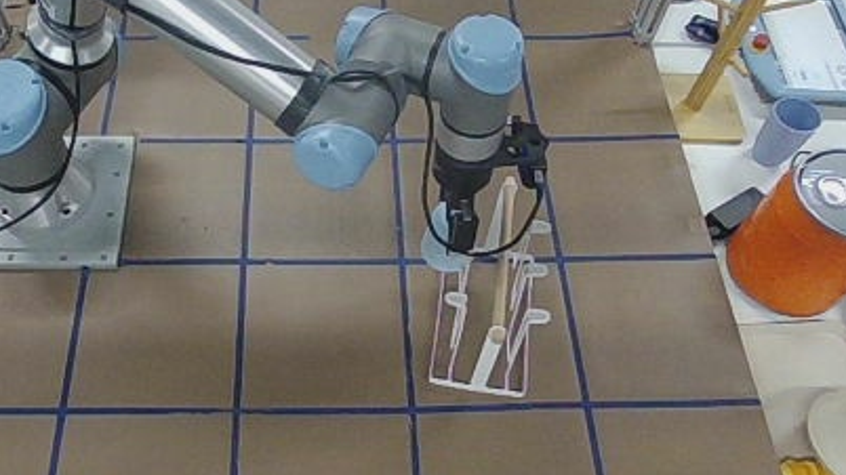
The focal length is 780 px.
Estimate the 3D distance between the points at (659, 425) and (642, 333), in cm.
14.0
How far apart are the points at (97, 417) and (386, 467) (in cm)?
39.6
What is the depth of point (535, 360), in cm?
109.3
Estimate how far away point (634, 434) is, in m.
1.038
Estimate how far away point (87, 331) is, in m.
1.124
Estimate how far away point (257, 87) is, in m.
0.748
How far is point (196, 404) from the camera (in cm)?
106.6
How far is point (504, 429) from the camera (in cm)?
104.3
